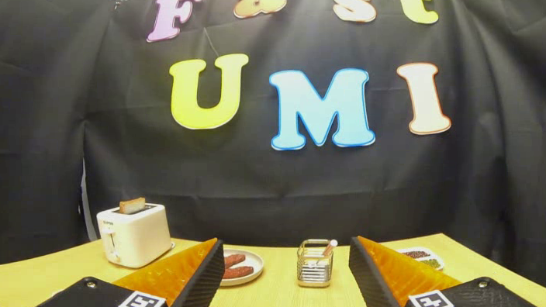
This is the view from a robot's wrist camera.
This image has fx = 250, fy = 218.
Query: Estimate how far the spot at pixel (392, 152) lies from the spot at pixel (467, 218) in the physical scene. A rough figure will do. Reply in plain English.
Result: Measured in 3D, the distance from the spot at pixel (467, 218) to the spot at pixel (392, 152) is 403 mm.
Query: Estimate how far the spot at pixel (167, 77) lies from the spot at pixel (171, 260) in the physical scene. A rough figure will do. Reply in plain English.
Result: Measured in 3D, the distance from the spot at pixel (171, 260) to the spot at pixel (167, 77) is 993 mm.
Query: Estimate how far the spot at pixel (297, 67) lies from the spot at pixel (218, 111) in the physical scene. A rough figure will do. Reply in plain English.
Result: Measured in 3D, the distance from the spot at pixel (218, 111) to the spot at pixel (297, 67) is 326 mm.
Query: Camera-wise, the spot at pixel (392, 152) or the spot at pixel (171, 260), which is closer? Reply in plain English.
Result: Comparing how far the spot at pixel (392, 152) and the spot at pixel (171, 260) are from the camera, the nearer is the spot at pixel (171, 260).
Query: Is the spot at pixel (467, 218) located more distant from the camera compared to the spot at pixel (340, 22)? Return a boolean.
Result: False
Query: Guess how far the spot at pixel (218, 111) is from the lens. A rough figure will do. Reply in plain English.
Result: Looking through the camera, the spot at pixel (218, 111) is about 867 mm away.
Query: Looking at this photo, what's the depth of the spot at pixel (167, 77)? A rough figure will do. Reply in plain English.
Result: The camera is separated from the spot at pixel (167, 77) by 938 mm.
